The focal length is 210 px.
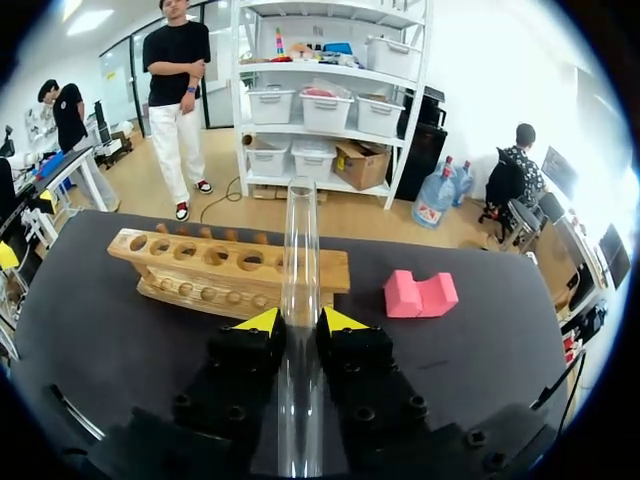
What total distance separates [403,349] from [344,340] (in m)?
0.160

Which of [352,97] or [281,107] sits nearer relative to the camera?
[352,97]

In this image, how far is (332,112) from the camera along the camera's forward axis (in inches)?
41.15

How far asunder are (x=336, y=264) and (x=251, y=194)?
1.601m

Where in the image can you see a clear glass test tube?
[299, 241]

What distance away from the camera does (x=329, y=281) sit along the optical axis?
0.487ft

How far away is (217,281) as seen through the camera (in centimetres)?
21.5

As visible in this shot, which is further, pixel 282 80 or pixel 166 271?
pixel 282 80

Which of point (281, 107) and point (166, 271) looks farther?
point (281, 107)

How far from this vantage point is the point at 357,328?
3.63 inches

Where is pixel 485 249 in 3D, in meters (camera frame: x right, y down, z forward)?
(1.577, 0.149, 1.368)

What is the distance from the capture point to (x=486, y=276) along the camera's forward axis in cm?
25.9

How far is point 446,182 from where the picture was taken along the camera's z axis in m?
1.238

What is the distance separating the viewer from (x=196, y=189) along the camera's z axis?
1702 millimetres

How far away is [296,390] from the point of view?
0.088 metres

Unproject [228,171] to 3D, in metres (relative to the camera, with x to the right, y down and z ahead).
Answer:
(-0.769, -0.601, 1.917)

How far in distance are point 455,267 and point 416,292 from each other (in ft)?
0.441

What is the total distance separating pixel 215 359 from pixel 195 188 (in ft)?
6.428
